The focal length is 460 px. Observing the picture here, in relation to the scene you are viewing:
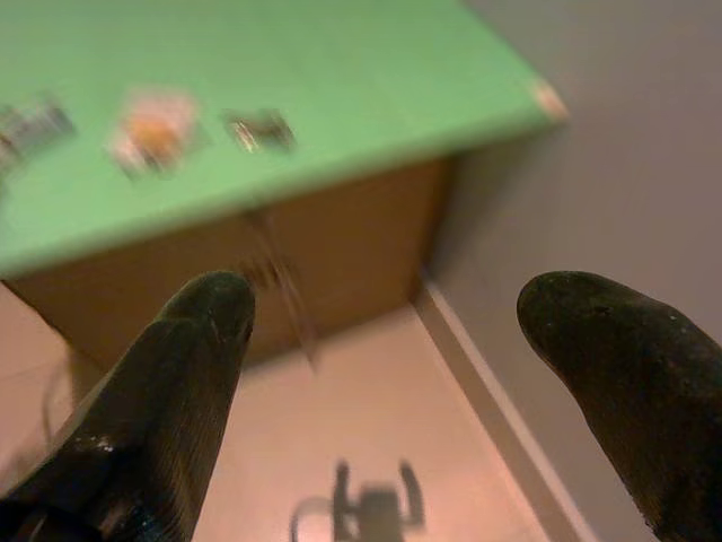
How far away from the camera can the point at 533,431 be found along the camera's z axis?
0.697 meters

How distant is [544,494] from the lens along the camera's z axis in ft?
2.266

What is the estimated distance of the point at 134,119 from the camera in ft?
1.290

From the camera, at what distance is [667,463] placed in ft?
0.218

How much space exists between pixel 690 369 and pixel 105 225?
1.170 feet

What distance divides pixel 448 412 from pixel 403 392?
85mm

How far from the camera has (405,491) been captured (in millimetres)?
730

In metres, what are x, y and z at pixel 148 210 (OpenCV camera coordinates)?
(-0.156, -0.042, 0.340)

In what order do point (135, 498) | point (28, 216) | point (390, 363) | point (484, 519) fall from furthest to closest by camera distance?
point (390, 363)
point (484, 519)
point (28, 216)
point (135, 498)

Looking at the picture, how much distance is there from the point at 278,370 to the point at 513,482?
0.440 metres

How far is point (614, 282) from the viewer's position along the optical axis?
0.286 ft

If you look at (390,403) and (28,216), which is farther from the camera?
(390,403)

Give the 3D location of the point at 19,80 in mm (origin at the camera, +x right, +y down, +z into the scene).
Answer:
(-309, -170, 420)

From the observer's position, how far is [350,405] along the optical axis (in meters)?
0.801

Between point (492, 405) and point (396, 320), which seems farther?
point (396, 320)

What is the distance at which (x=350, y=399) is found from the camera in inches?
31.81

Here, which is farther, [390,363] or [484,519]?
[390,363]

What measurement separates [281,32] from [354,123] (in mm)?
166

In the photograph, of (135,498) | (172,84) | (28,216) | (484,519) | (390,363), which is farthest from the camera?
(390,363)

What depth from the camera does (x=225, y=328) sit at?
0.273 feet

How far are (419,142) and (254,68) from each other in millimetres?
180

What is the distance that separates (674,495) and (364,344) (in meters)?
0.809

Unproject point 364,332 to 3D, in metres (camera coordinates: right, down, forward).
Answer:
(0.012, 0.125, 0.880)
